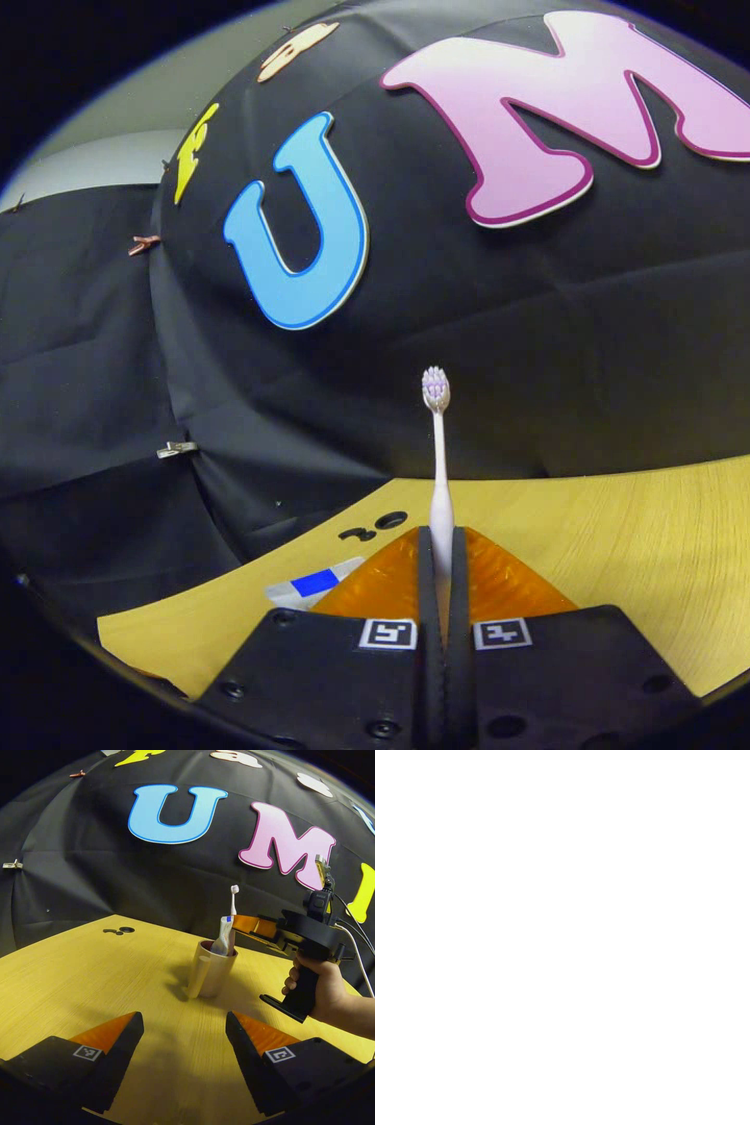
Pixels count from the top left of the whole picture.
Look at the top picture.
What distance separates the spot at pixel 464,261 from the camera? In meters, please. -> 0.304 meters
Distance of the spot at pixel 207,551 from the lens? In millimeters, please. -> 781 millimeters
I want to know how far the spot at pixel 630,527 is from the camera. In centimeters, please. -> 20.1 centimeters
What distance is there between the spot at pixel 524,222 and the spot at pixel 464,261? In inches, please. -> 3.0 inches
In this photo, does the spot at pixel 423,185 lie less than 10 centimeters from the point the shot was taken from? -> no
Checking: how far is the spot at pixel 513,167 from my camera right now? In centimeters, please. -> 22.5 centimeters
